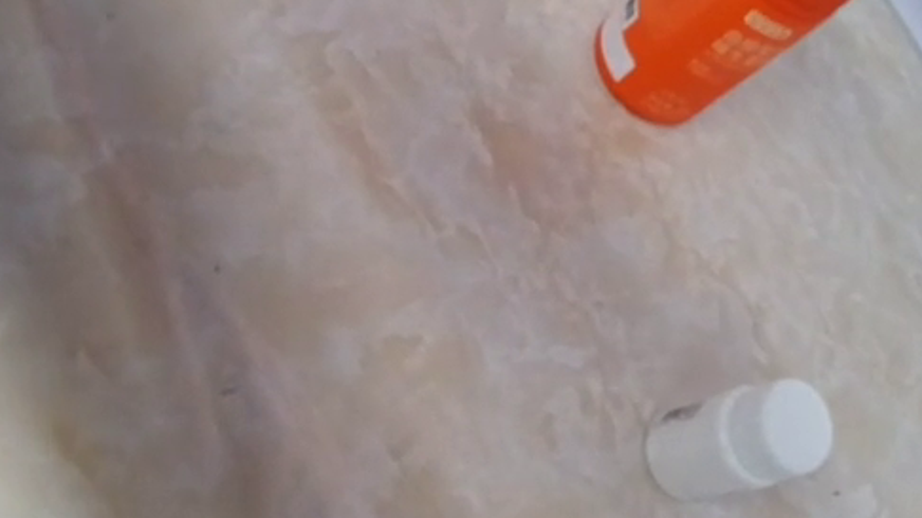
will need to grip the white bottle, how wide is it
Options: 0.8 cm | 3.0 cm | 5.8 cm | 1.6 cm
3.0 cm
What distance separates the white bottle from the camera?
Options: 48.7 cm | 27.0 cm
27.0 cm
